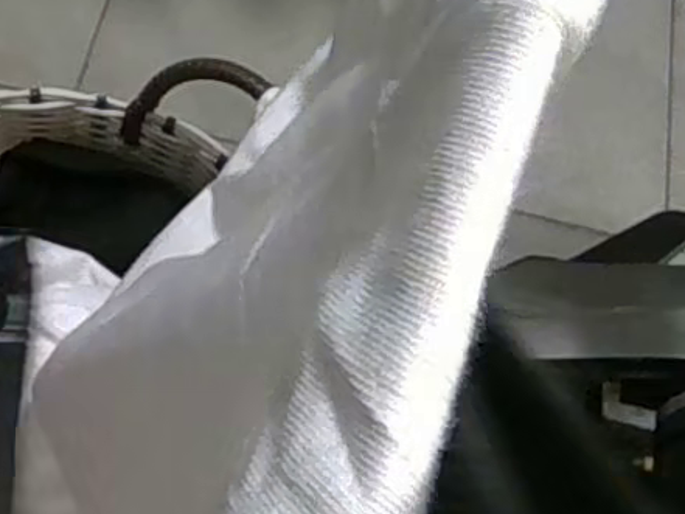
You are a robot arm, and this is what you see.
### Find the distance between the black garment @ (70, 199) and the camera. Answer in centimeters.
56.8 centimeters

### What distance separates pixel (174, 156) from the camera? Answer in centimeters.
57.4 centimeters

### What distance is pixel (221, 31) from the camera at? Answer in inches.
42.6 inches

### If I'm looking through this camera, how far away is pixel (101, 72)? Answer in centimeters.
102.8 centimeters

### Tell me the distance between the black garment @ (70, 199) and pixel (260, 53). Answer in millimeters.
546 millimeters

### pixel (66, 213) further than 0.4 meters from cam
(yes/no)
yes

